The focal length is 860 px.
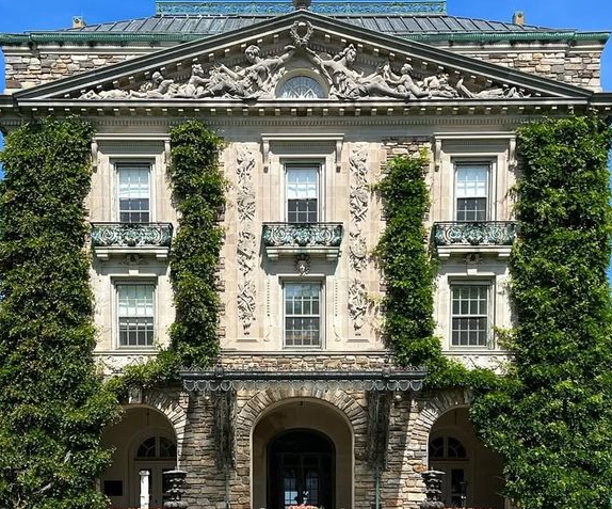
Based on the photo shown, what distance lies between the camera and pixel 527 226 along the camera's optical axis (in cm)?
2434

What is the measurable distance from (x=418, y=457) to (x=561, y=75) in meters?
11.9

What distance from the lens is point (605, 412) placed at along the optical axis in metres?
23.3

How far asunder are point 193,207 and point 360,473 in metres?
8.72

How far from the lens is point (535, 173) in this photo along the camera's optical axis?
2446 centimetres

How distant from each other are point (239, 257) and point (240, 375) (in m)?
3.85

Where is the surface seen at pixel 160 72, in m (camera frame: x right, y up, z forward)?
(-4.22, 5.28, 24.93)

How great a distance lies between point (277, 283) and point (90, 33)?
9.52m

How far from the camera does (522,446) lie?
23266 millimetres

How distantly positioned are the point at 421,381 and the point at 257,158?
7986mm

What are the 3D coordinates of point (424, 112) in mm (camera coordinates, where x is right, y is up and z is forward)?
(3435, 4099, 24836)

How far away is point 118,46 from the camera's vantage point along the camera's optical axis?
25.8m

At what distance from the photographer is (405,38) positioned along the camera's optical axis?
25076 millimetres

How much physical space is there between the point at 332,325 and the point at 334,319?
192 mm

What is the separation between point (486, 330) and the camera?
80.4 ft

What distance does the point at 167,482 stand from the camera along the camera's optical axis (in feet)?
85.2

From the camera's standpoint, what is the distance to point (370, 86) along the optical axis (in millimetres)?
24855

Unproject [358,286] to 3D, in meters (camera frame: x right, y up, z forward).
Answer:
(1.50, -0.91, 24.51)

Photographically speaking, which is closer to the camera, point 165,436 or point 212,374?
point 212,374
